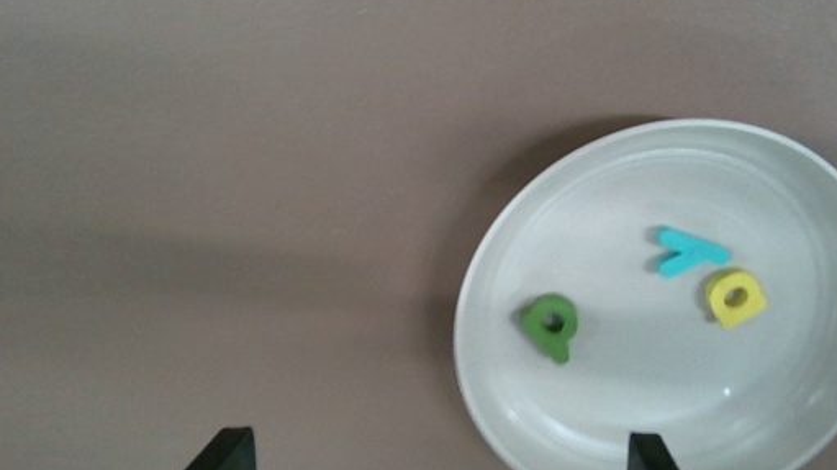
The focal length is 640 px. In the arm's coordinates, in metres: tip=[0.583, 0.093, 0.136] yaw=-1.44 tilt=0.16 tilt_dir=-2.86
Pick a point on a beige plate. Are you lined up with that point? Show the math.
Beige plate: pixel (665, 400)
Spot straight below the gripper: (455, 262)
Offset right in the image ≈ 0.104 m
Offset up in the image ≈ -0.075 m
Image right, in the arm's axes = (cos(yaw), sin(yaw)) = (cos(-1.44), sin(-1.44)) = (0.130, -0.991)
Image up, in the arm's axes = (-sin(yaw), cos(yaw)) = (0.991, 0.130)
Move = offset right × image right + offset up × image up = 0.104 × (0.130, -0.991) + (-0.075) × (0.991, 0.130) = (-0.061, -0.113) m
Goal = tip + move = (0.583, 0.093) + (-0.061, -0.113) = (0.522, -0.020) m
Distance to move = √((-0.061)² + (-0.113)²) = 0.128 m
Lined up (within 0.02 m)? 0.128 ≥ 0.02, so no
